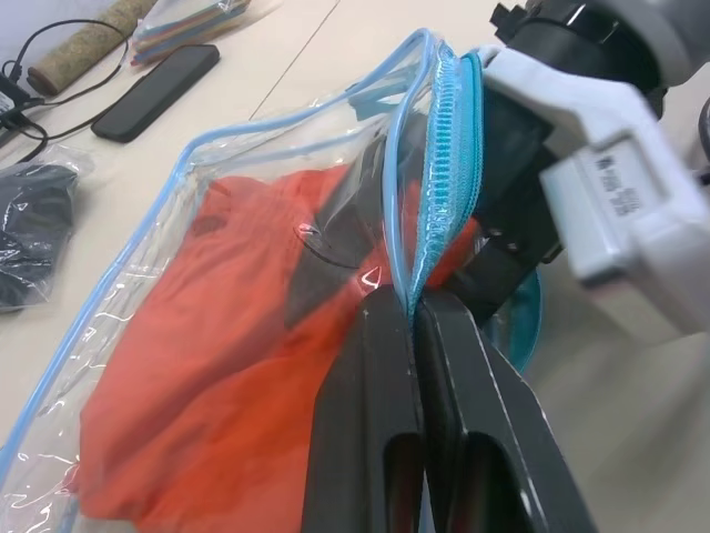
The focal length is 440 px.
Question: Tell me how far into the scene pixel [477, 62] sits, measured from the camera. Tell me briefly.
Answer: Somewhere near 0.107 metres.

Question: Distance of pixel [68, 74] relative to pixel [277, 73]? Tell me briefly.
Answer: The distance is about 0.302 metres.

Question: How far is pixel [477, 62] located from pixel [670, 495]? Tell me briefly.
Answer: roughly 0.152 metres

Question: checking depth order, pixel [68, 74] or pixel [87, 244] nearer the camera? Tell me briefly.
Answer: Should be pixel [87, 244].

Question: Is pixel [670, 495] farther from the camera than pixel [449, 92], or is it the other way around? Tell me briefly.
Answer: I think pixel [670, 495].

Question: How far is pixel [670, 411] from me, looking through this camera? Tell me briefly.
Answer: 0.159 metres, roughly.

